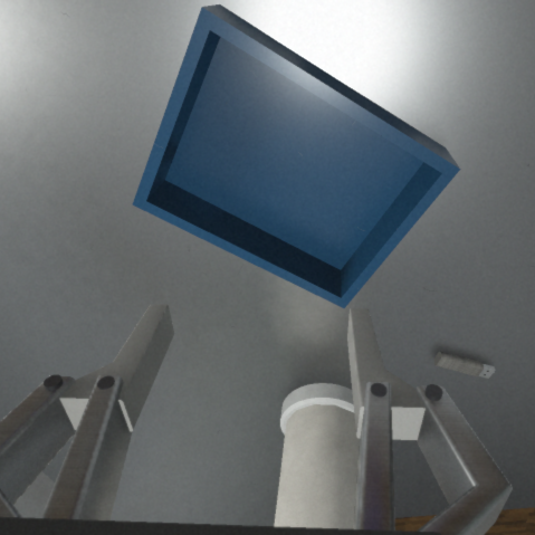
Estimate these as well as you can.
the plug left-right offset from the gripper axis: right 6.1 inches
point 46,349 lateral position vs fingertips: left 9.4 inches
fingertip-to-point 225,331 lateral offset: left 2.3 inches
fingertip approach offset of the plug: 5.7 inches
end effector tip to the tray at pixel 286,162 distance: 6.1 inches
